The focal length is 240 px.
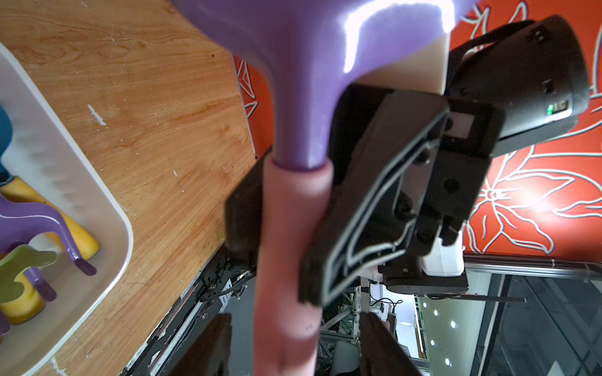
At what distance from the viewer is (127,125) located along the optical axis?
1.106ft

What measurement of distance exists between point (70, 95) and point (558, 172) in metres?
0.948

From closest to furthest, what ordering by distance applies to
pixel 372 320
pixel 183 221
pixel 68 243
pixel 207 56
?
pixel 372 320, pixel 68 243, pixel 183 221, pixel 207 56

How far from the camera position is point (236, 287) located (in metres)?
0.594

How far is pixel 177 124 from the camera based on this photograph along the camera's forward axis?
0.427 meters

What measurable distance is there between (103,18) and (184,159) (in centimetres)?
21.3

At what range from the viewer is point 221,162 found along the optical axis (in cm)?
55.3

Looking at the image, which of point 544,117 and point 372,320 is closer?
point 372,320

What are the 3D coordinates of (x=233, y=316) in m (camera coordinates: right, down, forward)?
(-0.161, 0.287, 0.579)

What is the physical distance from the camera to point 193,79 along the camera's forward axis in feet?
1.544

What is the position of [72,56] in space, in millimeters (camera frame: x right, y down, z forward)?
(-268, -144, 274)

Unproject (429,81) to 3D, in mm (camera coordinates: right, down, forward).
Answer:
(58, -45, 112)

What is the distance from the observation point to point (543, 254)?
27.36 inches

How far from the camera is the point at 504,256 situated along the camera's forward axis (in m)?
0.722

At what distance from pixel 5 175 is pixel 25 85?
77mm

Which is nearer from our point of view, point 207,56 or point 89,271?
point 89,271

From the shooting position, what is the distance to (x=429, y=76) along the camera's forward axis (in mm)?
110

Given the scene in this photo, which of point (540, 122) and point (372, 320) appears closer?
point (372, 320)

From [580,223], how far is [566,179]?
0.427ft

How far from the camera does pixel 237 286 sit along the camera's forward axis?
59.3 centimetres

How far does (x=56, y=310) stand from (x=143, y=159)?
20.1 cm

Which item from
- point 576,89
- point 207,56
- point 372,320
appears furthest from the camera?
point 207,56
